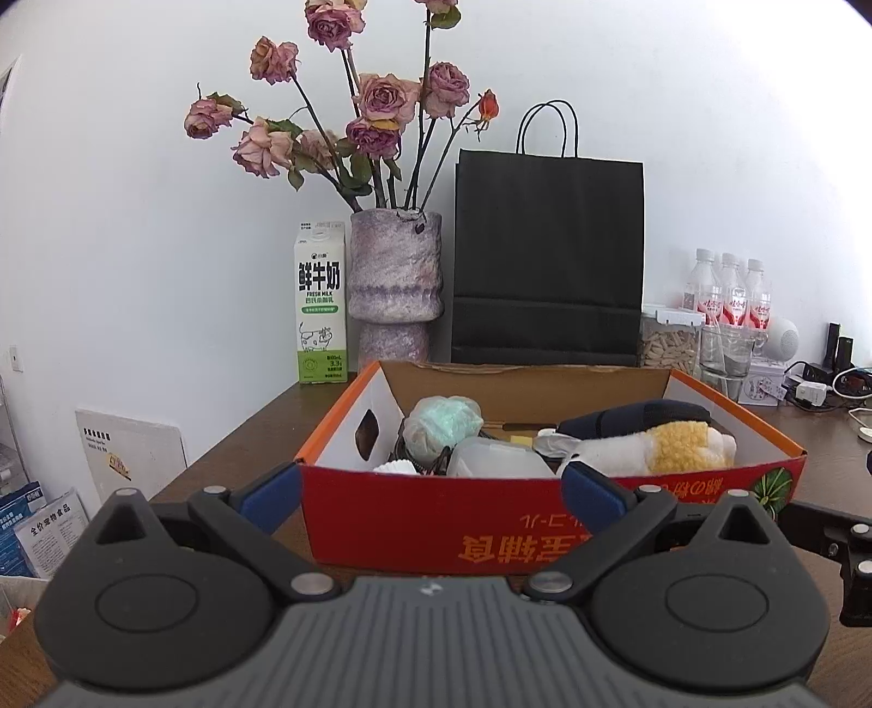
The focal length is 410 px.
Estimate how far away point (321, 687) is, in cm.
3.6
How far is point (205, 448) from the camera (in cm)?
73.0
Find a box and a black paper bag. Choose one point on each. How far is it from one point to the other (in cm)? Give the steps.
Box: pixel (319, 249), depth ≈ 51.9 cm
Black paper bag: pixel (549, 235), depth ≈ 48.0 cm
Difference across the image ≈ 29.9 cm
Depth difference = 51.9 − 48.0 = 3.9 cm
Total distance = √(difference across the image² + depth difference²) = √(29.9² + 3.9²) = 30.2 cm
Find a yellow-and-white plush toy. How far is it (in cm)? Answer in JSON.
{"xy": [682, 446], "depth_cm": 19.7}
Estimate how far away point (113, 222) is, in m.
0.633
